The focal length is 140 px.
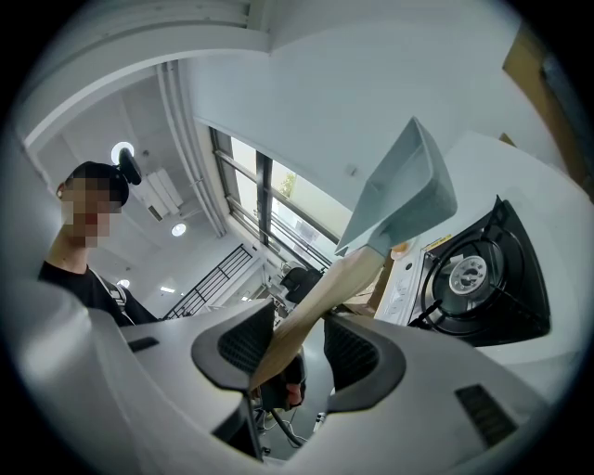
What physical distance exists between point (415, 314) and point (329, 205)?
1.913 m

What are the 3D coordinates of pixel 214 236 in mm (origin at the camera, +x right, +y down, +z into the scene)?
(-3987, 36, 6194)

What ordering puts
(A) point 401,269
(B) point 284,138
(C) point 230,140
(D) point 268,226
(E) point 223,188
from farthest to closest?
(E) point 223,188, (D) point 268,226, (C) point 230,140, (B) point 284,138, (A) point 401,269

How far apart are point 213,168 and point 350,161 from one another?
13.033 feet

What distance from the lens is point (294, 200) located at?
2.514 metres

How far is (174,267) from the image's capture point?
4835mm

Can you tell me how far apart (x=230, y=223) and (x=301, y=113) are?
5096 millimetres

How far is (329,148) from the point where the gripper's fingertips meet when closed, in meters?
1.399

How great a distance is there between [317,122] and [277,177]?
1472 millimetres

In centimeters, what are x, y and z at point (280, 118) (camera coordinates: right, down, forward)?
(-17.6, -122.9, 121.5)

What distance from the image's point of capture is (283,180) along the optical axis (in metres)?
2.353

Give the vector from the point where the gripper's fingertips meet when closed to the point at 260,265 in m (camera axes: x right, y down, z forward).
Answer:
(-1.674, 1.322, 6.028)

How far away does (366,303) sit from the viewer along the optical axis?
3.169 feet

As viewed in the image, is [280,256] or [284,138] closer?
[284,138]

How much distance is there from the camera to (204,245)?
5.738 meters

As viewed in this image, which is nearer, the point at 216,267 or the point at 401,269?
the point at 401,269

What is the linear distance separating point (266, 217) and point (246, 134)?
2117mm

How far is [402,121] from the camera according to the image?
0.672 meters

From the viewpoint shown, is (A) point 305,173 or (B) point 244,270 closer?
(A) point 305,173

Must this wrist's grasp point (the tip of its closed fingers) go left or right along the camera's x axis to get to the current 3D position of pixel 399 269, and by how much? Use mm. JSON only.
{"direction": "right", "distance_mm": 403}

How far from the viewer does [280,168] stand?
220.5cm

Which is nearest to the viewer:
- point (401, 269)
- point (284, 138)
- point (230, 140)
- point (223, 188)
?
point (401, 269)

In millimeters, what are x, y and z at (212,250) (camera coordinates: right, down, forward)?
(-3877, 708, 5773)

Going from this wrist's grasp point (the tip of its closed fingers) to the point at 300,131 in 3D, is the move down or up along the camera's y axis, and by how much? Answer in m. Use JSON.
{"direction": "up", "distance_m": 1.089}

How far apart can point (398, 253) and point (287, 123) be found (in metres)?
1.515

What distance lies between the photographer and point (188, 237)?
5.259 metres

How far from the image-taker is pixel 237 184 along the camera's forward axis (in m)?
3.546
